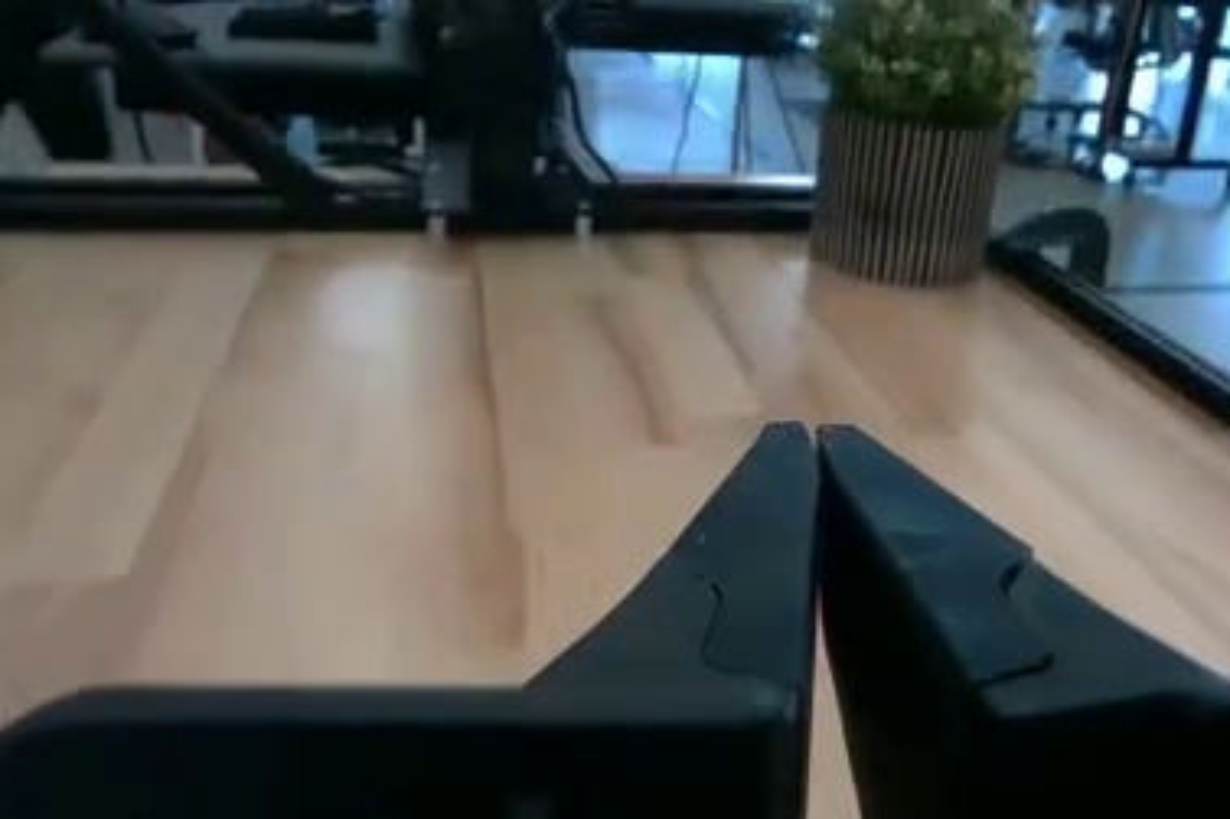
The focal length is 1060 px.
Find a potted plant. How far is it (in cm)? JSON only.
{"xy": [921, 34], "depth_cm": 69.2}
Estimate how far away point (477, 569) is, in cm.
40.1
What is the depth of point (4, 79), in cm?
71.4
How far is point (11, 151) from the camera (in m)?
0.80
